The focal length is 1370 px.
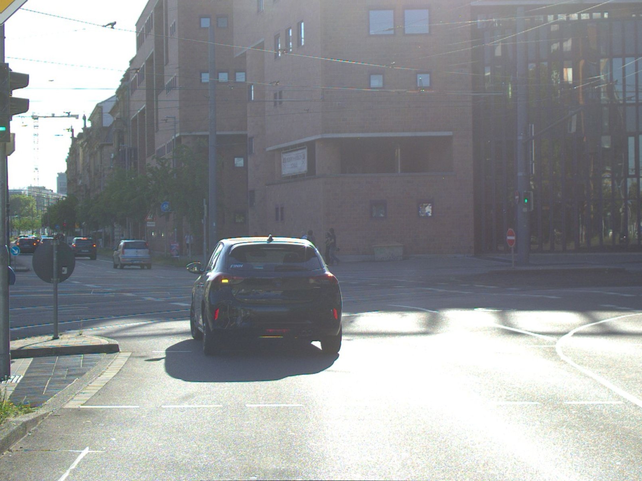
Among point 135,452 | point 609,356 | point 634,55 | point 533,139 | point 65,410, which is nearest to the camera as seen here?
point 135,452

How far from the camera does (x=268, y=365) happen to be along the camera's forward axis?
50.4ft

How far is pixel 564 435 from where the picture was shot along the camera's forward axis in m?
10.2

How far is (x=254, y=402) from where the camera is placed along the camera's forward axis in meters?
11.9

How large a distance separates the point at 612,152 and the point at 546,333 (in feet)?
162

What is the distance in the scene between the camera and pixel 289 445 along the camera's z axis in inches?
379

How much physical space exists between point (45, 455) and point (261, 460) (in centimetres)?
145

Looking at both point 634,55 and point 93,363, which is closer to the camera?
point 93,363

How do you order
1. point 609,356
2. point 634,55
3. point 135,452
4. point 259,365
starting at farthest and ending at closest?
point 634,55, point 609,356, point 259,365, point 135,452

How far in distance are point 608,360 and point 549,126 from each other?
54.2 meters

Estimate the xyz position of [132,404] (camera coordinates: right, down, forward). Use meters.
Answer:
(-1.60, 1.38, 11.66)

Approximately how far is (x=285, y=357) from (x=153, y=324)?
7.61 meters

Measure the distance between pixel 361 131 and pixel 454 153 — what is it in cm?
540

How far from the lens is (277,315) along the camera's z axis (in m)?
16.2

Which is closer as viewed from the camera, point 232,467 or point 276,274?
point 232,467

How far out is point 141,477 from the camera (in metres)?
8.30

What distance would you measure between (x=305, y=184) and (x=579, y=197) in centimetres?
1570

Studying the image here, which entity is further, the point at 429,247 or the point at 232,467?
the point at 429,247

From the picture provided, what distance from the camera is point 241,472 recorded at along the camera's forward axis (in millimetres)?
8511

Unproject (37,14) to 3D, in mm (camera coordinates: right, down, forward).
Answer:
(-2921, -2319, 14126)

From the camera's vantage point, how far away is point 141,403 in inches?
460

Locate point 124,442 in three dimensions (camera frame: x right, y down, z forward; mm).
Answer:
(-1370, 1400, 9566)

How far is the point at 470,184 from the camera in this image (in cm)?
7053
